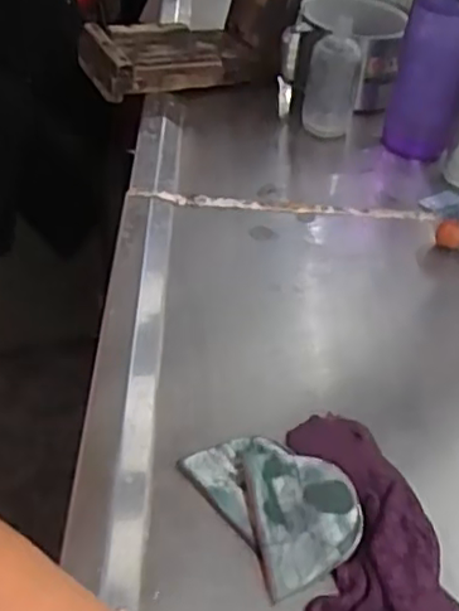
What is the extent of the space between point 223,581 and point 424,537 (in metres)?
0.115

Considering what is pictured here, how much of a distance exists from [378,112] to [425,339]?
1.222 feet

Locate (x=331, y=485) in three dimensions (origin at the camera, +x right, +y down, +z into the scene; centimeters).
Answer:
(5.8, 10.2, 43.6)

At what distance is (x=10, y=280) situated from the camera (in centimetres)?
155.7

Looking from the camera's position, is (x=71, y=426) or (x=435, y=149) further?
(x=71, y=426)

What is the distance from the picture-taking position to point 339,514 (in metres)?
0.424

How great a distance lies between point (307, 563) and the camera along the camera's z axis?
41.5 cm

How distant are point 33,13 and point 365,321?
85.2 cm

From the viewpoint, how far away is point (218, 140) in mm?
800

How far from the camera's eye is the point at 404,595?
15.83 inches

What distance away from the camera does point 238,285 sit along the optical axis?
0.617 meters

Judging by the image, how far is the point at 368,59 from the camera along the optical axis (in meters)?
0.803

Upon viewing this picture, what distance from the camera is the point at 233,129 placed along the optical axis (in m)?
0.800

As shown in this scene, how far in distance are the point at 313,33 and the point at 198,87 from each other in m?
0.142

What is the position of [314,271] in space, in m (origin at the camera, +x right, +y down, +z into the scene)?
(0.072, -0.029, 0.632)

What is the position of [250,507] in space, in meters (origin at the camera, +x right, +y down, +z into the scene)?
(0.012, 0.115, 0.440)

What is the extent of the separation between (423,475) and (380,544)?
3.24 inches

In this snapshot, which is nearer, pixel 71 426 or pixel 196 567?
pixel 196 567

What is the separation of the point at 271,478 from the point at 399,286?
24.7cm

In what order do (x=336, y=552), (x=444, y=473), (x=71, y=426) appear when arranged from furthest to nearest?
1. (x=71, y=426)
2. (x=444, y=473)
3. (x=336, y=552)

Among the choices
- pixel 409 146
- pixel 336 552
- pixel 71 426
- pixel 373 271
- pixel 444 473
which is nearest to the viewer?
pixel 336 552

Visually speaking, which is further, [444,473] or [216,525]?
[444,473]

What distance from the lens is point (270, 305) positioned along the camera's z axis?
1.946 ft
